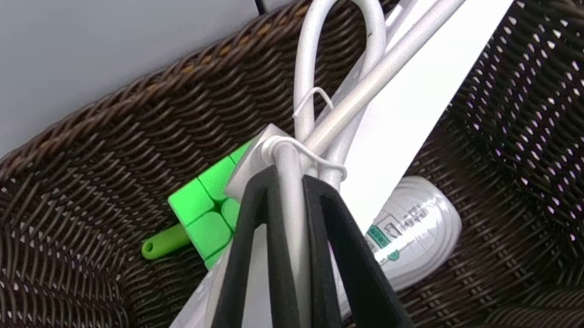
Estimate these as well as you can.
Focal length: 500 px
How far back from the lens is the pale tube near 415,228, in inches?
Approx. 9.3 in
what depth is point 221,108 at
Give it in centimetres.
Approx. 26.2 cm
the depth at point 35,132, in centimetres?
Approx. 24.9 cm
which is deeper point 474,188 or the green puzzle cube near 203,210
Point 474,188
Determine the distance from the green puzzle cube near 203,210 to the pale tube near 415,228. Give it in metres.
Approx. 0.099 m
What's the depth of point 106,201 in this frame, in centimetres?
Approx. 27.3 cm
